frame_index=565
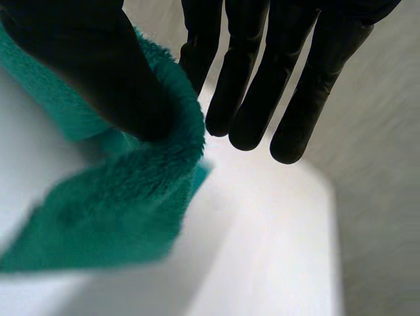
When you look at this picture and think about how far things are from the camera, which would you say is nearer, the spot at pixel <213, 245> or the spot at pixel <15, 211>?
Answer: spot at pixel <15, 211>
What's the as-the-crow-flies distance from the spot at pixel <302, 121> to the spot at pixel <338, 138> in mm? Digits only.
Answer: 615
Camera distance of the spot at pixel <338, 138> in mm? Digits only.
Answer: 657
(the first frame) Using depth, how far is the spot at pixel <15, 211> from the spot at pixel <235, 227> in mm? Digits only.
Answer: 231
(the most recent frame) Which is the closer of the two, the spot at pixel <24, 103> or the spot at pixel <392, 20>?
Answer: spot at pixel <24, 103>
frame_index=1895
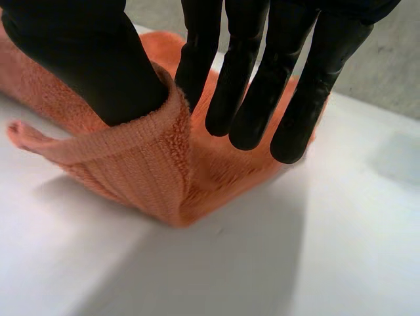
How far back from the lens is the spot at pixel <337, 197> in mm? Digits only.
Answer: 189
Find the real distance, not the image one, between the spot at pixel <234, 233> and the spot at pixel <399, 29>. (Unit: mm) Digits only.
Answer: 582
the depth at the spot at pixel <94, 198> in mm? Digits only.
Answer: 132
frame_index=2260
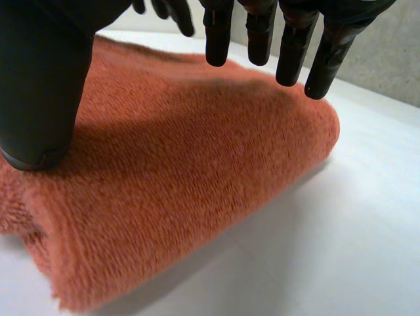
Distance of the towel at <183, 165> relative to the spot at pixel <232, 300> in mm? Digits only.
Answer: 62
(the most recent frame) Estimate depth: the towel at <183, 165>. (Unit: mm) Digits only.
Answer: 121
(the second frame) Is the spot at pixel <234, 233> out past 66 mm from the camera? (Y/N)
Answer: Y.
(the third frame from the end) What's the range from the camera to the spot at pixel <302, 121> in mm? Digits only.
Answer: 116
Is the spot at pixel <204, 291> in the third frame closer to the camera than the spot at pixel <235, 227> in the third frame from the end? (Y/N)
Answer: Y.
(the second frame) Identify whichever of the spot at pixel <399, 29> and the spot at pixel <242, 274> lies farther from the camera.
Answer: spot at pixel <399, 29>
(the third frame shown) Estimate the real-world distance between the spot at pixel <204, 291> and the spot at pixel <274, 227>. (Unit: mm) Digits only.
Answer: 59
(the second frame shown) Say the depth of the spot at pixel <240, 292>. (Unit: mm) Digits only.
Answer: 108
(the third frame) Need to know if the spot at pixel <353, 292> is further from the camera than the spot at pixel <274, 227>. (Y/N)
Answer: N.
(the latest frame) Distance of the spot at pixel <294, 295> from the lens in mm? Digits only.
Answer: 117
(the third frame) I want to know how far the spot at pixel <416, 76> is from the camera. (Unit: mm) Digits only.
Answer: 487
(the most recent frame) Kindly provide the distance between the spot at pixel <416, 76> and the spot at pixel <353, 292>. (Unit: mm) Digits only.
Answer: 536
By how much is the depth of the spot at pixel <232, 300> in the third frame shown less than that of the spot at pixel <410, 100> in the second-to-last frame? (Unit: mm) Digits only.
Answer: 423
